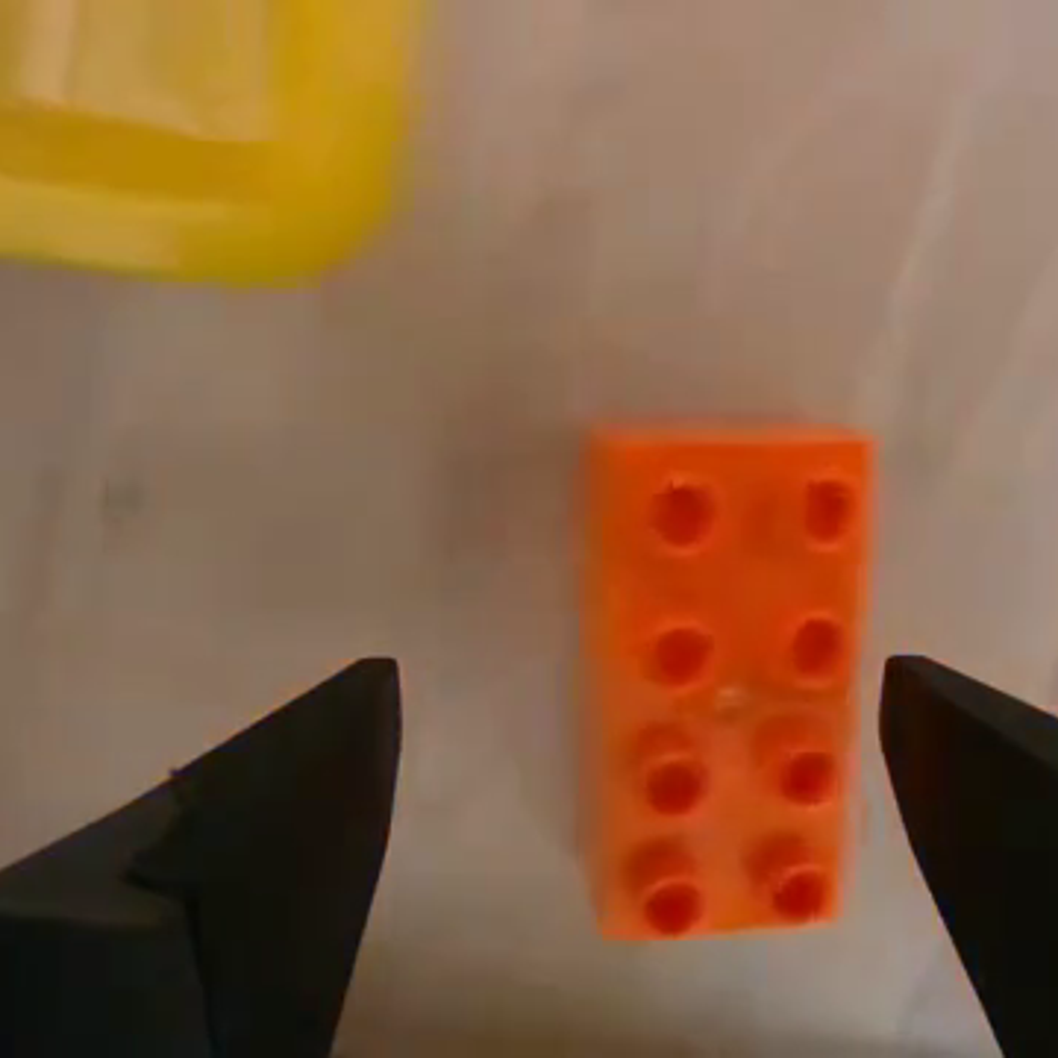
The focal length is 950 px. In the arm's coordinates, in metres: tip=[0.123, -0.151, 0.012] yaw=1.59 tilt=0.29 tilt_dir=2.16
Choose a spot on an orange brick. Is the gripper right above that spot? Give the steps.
Orange brick: pixel (730, 509)
Where the gripper would land: (613, 687)
Offset right in the picture ~ 0.013 m
Offset up in the picture ~ 0.022 m
Picture right, in the arm's axes = (cos(yaw), sin(yaw)) = (cos(1.59), sin(1.59)) = (-0.019, 1.000)
Picture up, in the arm's axes = (-sin(yaw), cos(yaw)) = (-1.000, -0.019)
Move = offset right * picture right + offset up * picture up = 0.013 * (-0.019, 1.000) + 0.022 * (-1.000, -0.019) = (-0.022, 0.013) m
Target = tip + move = (0.123, -0.151) + (-0.022, 0.013) = (0.101, -0.138) m
Distance to move = sqrt((-0.022)**2 + 0.013**2) = 0.026 m
Lined up (within 0.02 m)? 0.026 >= 0.02, so no
